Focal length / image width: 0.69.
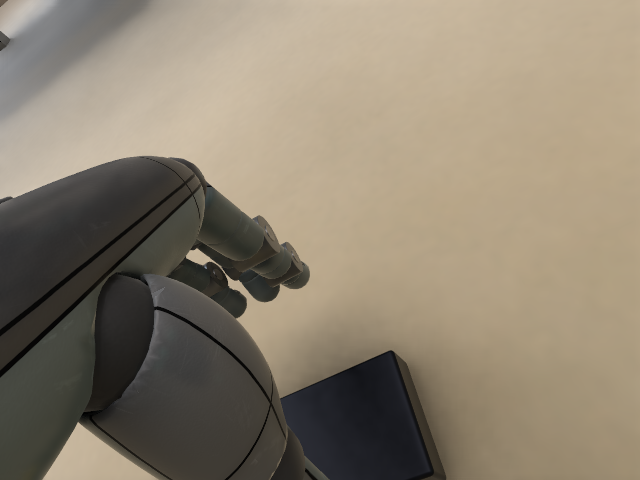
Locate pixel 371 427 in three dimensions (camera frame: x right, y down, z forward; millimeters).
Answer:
(24, 89, 210)

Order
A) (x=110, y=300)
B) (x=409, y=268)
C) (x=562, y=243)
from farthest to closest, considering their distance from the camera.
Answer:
(x=409, y=268), (x=562, y=243), (x=110, y=300)

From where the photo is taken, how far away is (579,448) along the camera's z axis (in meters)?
0.18

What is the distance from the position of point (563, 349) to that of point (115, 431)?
19.7cm

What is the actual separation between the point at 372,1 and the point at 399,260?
12.83 inches

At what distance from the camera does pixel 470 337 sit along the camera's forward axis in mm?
232

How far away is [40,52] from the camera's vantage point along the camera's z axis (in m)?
1.25

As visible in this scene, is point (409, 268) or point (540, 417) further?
point (409, 268)

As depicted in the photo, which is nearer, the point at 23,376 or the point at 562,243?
the point at 23,376

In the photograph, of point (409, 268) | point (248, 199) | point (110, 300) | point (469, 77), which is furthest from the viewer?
point (248, 199)

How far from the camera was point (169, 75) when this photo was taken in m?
0.65

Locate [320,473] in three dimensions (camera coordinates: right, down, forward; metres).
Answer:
(0.000, 0.067, 0.127)

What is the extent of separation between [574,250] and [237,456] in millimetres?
204

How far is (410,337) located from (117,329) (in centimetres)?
19.4

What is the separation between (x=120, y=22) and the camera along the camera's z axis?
0.97 metres

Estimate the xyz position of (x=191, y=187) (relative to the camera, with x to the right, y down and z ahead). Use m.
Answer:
(-0.037, -0.015, 0.127)

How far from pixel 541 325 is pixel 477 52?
22.7 cm

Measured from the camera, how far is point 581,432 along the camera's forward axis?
18.8 cm

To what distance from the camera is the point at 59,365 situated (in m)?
0.07

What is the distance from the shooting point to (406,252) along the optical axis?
28.0cm

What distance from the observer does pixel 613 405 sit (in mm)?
187

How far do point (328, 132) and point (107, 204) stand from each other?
30.9 centimetres

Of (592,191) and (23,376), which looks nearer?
(23,376)
